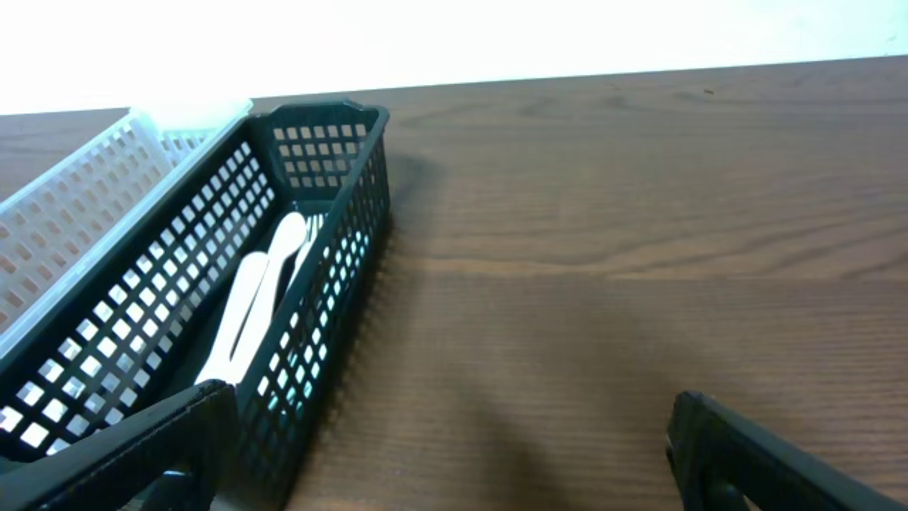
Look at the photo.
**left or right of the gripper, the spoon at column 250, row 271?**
left

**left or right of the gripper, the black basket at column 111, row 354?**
left

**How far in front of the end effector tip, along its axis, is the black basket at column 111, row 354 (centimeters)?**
13.2

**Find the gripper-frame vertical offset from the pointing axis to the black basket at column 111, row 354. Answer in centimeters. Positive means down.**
8.4

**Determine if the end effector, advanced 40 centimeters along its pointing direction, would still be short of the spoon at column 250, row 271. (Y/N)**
N

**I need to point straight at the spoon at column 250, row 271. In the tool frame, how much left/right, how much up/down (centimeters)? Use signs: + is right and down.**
-15.2, 8.5

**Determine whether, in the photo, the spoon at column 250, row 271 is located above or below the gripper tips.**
above

